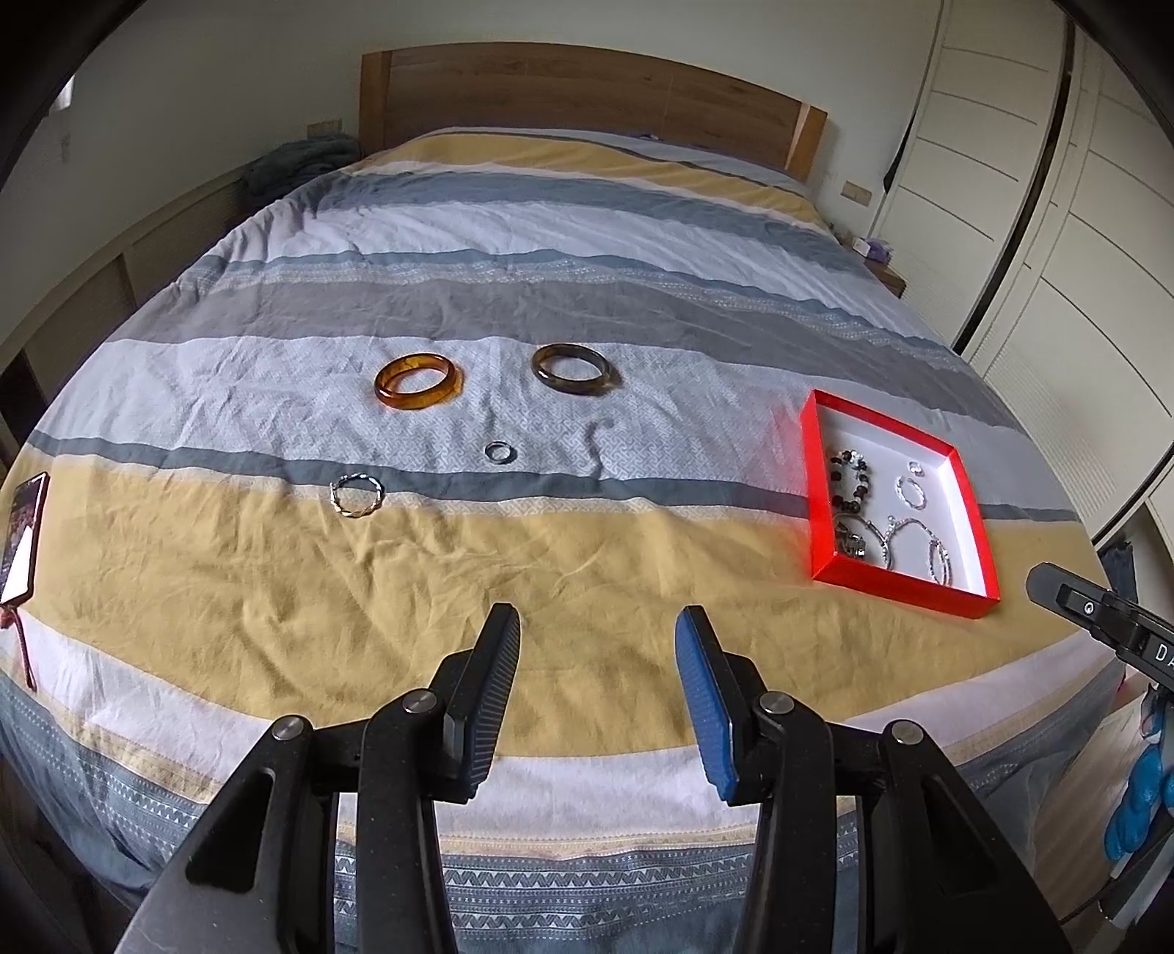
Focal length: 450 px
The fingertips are 12.4 centimeters off the bed.
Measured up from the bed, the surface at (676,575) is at 0.0 centimeters.
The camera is 24.7 centimeters above the bed.
